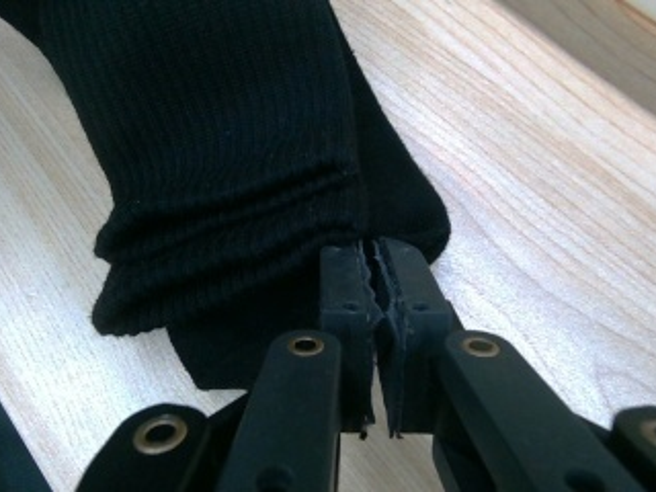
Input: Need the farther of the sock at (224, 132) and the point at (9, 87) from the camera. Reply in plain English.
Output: Given the sock at (224, 132) and the point at (9, 87), the farther one from the lens is the point at (9, 87).
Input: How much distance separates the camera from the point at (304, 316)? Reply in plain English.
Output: The point at (304, 316) sits 0.098 metres from the camera.
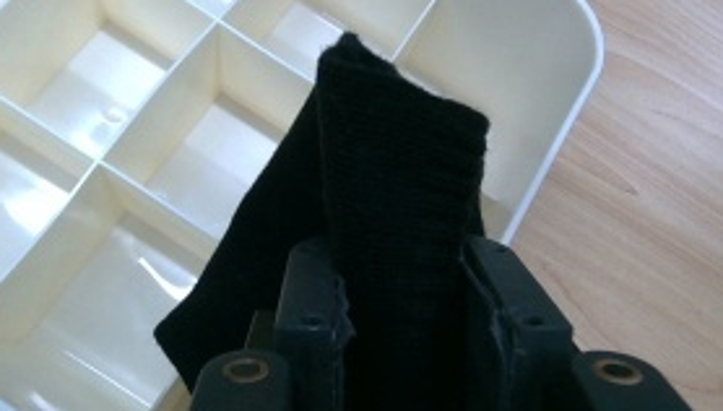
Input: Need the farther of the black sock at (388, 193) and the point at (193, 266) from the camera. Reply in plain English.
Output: Given the black sock at (388, 193) and the point at (193, 266), the farther one from the lens is the point at (193, 266).
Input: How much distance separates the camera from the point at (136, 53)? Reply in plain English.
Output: The point at (136, 53) sits 0.238 metres from the camera.
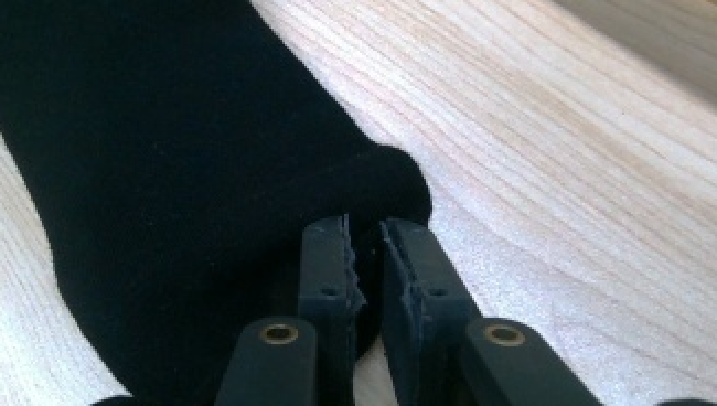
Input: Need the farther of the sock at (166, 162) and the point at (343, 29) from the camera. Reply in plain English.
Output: Given the sock at (166, 162) and the point at (343, 29), the farther one from the lens is the point at (343, 29).
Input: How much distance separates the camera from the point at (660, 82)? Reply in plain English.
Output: The point at (660, 82) sits 0.129 metres from the camera.
